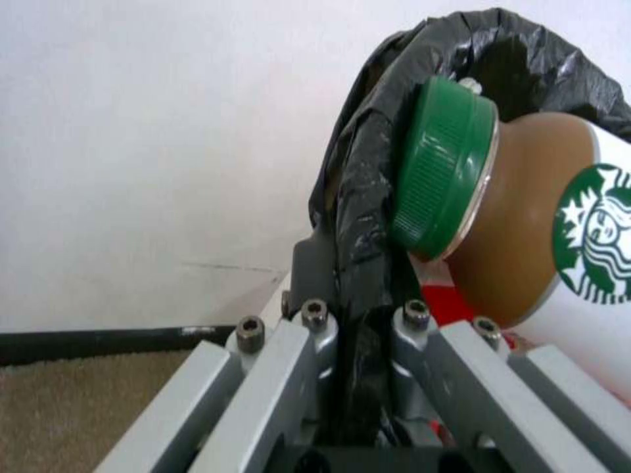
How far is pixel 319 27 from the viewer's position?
0.256 m

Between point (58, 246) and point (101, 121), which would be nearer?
point (101, 121)

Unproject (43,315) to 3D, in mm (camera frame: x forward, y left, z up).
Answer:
(386, 331, -72)

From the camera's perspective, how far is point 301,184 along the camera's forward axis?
1.236 ft

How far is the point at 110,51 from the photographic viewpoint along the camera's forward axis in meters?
0.222

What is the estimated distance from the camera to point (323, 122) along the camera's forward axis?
1.064ft

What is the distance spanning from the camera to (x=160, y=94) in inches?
9.98

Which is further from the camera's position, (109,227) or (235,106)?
(109,227)

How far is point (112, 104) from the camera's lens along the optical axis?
0.808 ft

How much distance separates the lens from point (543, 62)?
13.7 cm

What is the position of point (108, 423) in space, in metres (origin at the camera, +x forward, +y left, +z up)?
(0.442, 0.288, -0.196)

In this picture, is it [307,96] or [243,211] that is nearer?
[307,96]

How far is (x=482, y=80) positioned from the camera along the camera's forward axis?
0.139 m

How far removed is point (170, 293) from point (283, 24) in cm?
31.7

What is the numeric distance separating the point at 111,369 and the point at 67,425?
70mm

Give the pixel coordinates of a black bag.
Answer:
(367, 190)

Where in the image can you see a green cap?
(446, 172)

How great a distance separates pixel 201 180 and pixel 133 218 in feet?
0.255

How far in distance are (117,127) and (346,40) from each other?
7.80 inches
